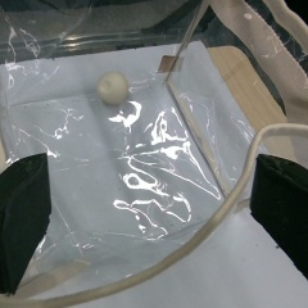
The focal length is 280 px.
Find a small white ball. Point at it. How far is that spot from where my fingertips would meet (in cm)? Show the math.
Where the fingertips would meet: pixel (149, 170), depth: about 11.2 cm
Small white ball: pixel (113, 87), depth: about 37.6 cm
Ahead = object depth - fingertip depth = 37.6 - 11.2 = 26.4 cm
Right of the fingertips: about -2.8 cm
Down from the fingertips: about -9.5 cm
Total distance = sqrt(ahead^2 + right^2 + down^2) = sqrt(26.4^2 + (-2.8)^2 + (-9.5)^2) = 28.2 cm
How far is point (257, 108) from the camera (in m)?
0.432
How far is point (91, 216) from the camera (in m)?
0.300
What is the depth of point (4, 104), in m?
0.332
